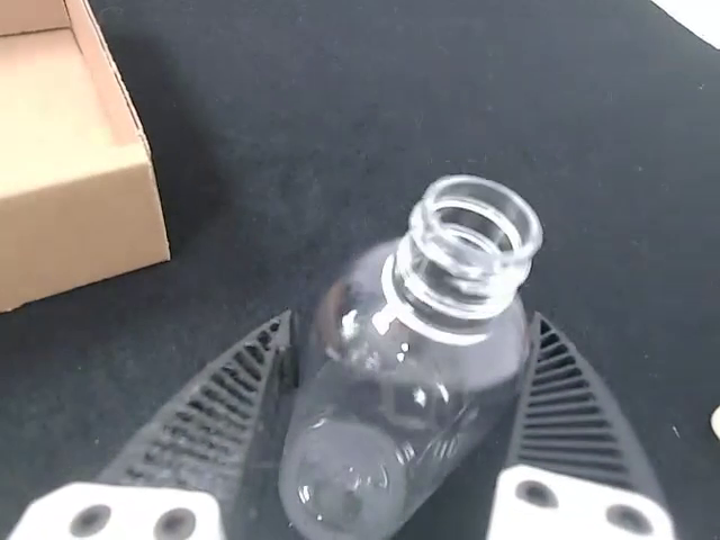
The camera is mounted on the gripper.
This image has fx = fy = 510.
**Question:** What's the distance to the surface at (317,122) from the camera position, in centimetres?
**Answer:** 23.5 centimetres

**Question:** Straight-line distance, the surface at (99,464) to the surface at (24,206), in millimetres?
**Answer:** 76 millimetres

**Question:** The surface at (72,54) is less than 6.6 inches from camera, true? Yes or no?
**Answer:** no

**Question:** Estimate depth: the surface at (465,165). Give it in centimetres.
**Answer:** 23.4 centimetres

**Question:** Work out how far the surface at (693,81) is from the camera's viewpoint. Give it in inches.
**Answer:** 11.7 inches

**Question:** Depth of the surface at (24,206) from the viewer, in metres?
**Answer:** 0.135 metres

